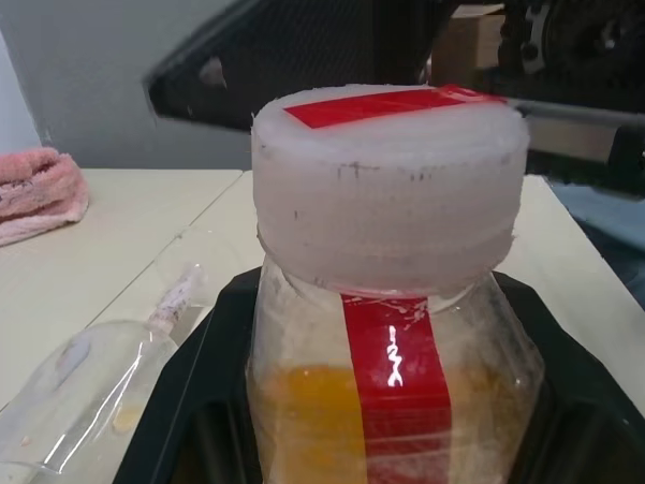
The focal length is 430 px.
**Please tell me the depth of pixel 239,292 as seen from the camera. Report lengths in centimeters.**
Pixel 239,292 sits about 7 centimeters away.

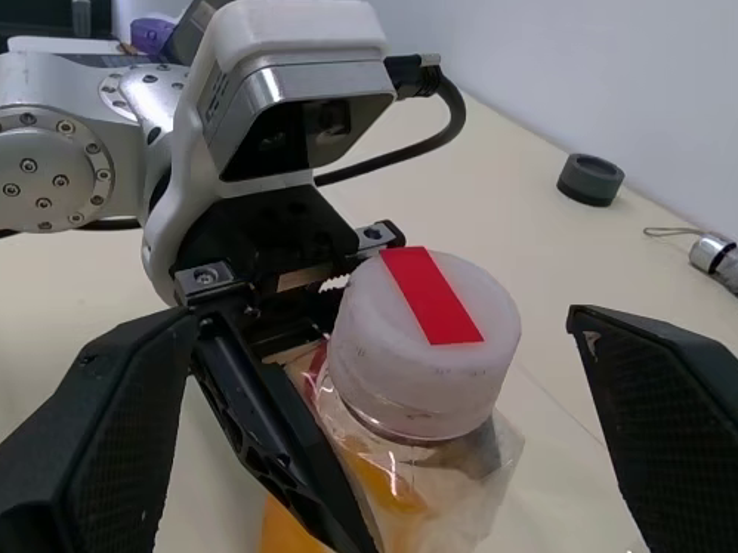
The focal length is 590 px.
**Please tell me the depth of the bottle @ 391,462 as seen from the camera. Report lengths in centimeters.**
The bottle @ 391,462 sits about 13 centimeters away.

